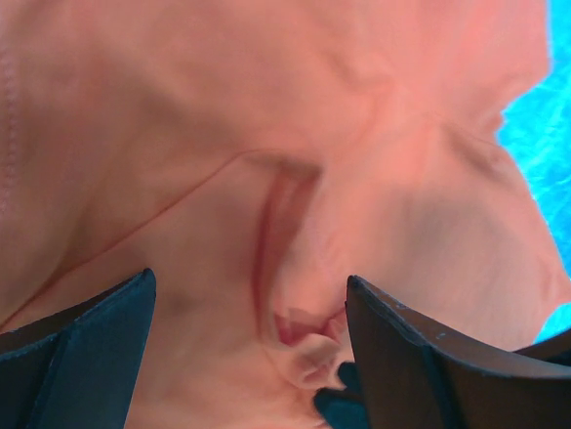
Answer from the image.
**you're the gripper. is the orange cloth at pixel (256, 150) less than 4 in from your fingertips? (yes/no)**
Yes.

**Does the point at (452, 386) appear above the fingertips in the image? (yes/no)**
No.

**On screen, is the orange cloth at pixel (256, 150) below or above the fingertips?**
Above.

